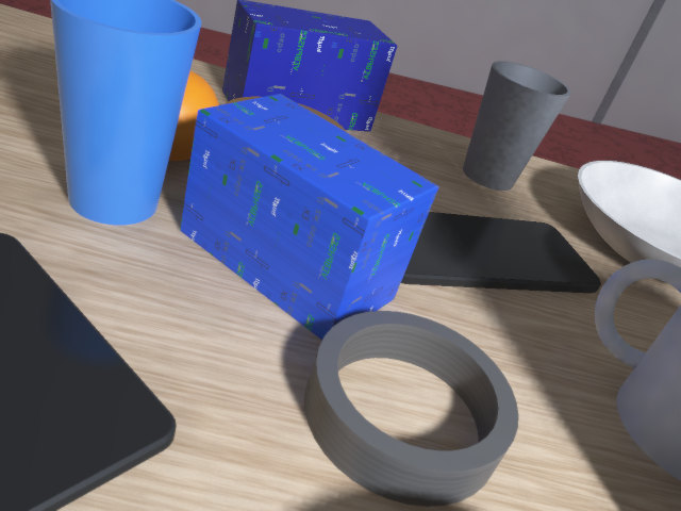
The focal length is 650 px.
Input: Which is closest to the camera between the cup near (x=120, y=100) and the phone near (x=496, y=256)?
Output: the cup
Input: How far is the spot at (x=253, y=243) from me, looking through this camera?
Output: 342 millimetres
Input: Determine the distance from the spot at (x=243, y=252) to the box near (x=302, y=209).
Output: 55 millimetres
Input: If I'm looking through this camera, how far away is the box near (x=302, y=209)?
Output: 313 millimetres
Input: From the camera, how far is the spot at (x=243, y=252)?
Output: 350 millimetres
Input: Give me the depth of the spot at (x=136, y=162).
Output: 345 millimetres
